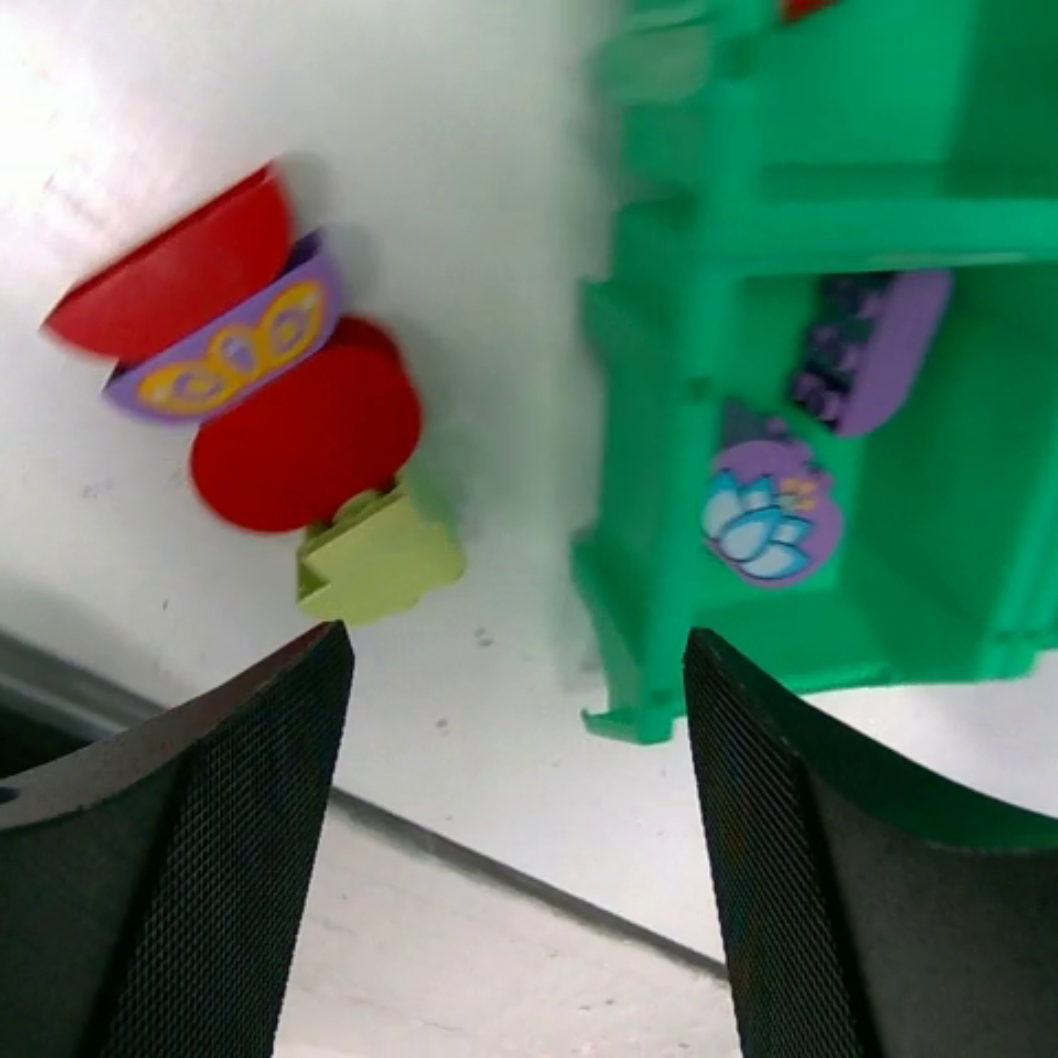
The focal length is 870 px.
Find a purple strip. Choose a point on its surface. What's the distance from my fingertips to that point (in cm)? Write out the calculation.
Where the fingertips would meet: at (513, 637), depth ≈ 14.9 cm
Purple strip: at (221, 358), depth ≈ 20.6 cm
Ahead = object depth - fingertip depth = 20.6 - 14.9 = 5.7 cm
Right of the fingertips ≈ -7.2 cm
Down from the fingertips ≈ -6.0 cm
Straight-line distance = √(ahead² + right² + down²) = √(5.7² + (-7.2)² + (-6.0)²) = 11.0 cm
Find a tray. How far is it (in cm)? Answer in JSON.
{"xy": [618, 596], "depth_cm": 26.1}
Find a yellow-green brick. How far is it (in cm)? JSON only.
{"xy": [380, 556], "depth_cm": 23.1}
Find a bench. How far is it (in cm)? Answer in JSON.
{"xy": [45, 155], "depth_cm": 20.3}
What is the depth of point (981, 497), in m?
0.256
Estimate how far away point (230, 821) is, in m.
0.096
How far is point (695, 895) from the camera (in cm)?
41.6
